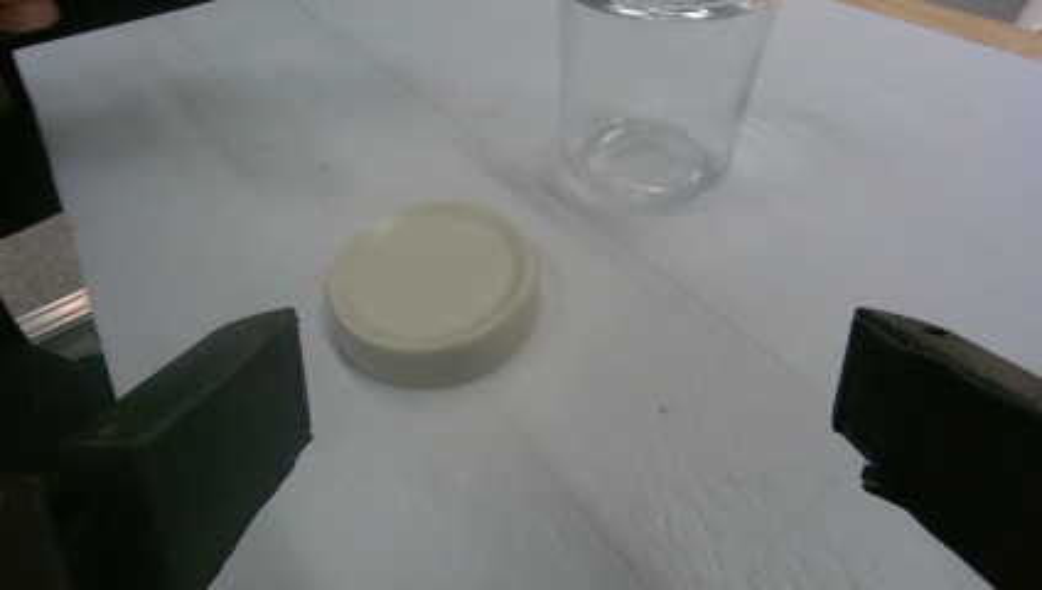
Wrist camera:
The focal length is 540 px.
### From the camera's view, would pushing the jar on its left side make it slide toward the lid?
No.

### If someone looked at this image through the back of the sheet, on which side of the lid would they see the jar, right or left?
Left.

